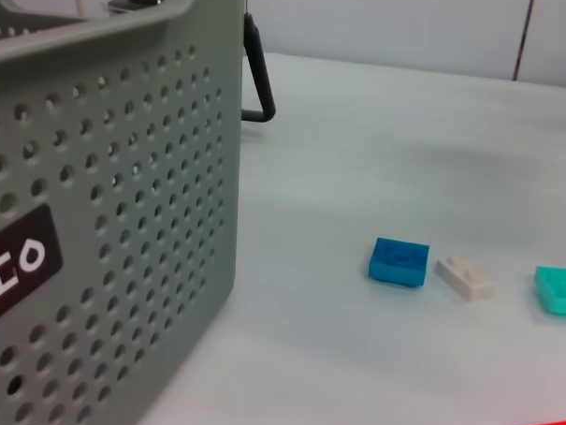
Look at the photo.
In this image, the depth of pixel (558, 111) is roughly 62.5 cm.
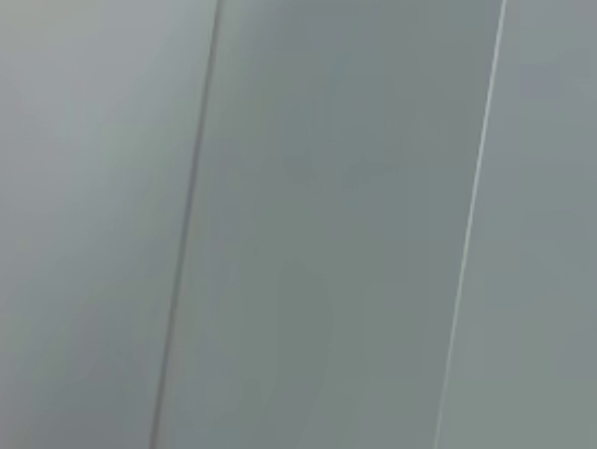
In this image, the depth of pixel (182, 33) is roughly 68.2 cm.
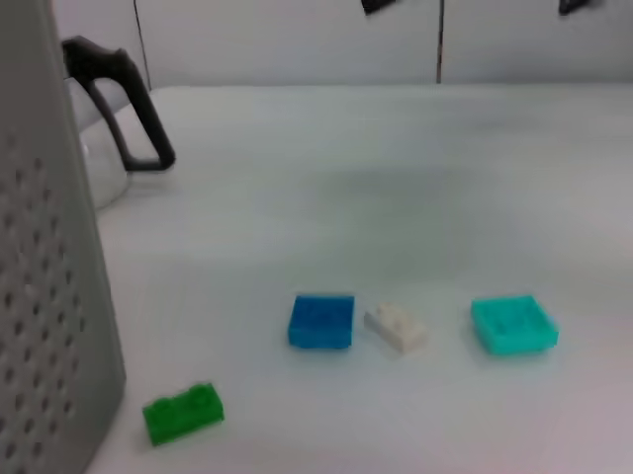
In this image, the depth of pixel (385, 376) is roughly 27.8 cm.
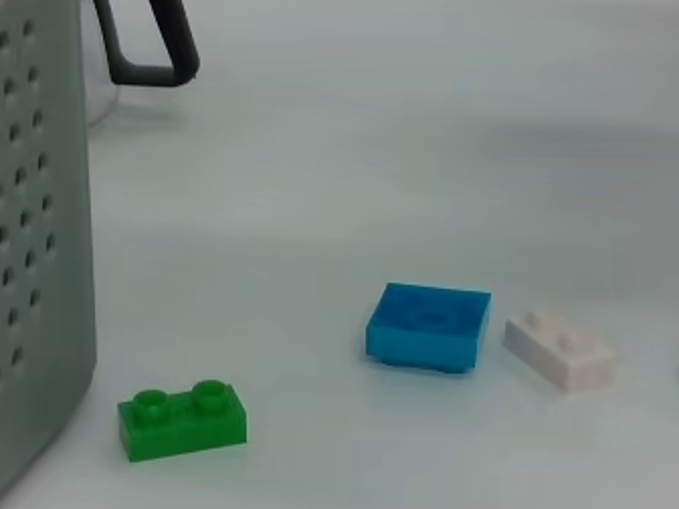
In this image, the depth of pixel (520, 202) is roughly 47.0 cm.
